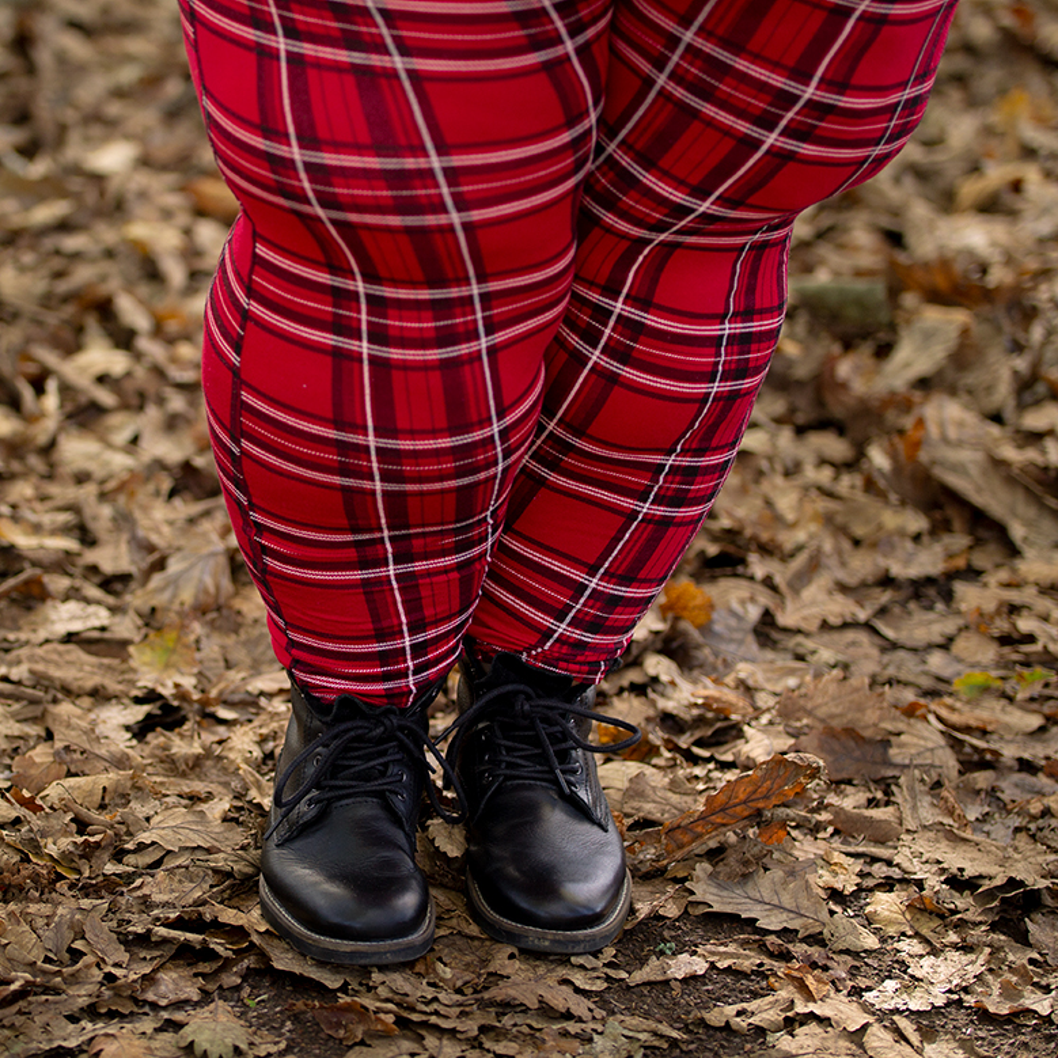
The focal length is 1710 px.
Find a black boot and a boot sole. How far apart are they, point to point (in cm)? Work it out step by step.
Black boot: pixel (537, 811), depth ~ 107.3 cm
Boot sole: pixel (344, 944), depth ~ 103.0 cm
Offset in the image plane ~ 14.3 cm
Depth offset = 107.3 - 103.0 = 4.3 cm
Straight-line distance = sqrt(offset in the image plane**2 + depth offset**2) = sqrt(14.3**2 + 4.3**2) = 14.9 cm
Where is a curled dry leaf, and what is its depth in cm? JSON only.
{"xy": [738, 803], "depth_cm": 114.4}
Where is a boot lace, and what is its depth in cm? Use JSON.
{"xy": [533, 738], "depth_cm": 109.3}
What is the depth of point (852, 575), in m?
1.483
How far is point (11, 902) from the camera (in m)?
1.086
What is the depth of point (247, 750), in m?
1.243
